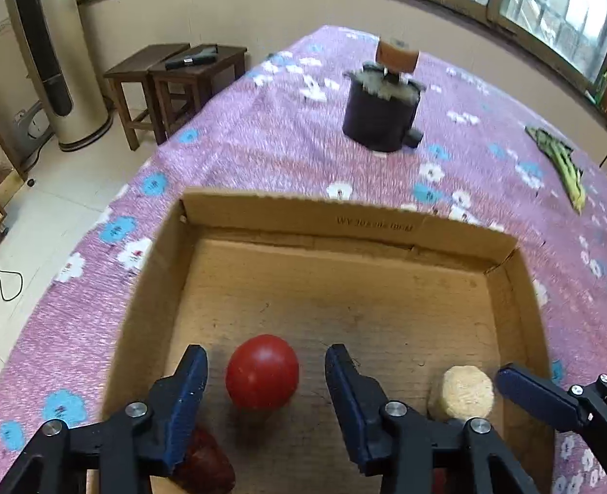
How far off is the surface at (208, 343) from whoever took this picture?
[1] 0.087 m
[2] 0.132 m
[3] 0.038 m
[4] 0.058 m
[2]
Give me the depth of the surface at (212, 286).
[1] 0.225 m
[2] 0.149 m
[2]
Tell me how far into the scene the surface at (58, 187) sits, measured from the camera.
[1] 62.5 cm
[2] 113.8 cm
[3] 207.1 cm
[2]
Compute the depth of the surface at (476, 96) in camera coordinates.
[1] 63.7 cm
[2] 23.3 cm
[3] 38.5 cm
[3]
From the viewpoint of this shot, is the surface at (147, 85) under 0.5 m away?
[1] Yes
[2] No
[2]
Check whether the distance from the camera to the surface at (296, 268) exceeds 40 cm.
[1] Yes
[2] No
[2]
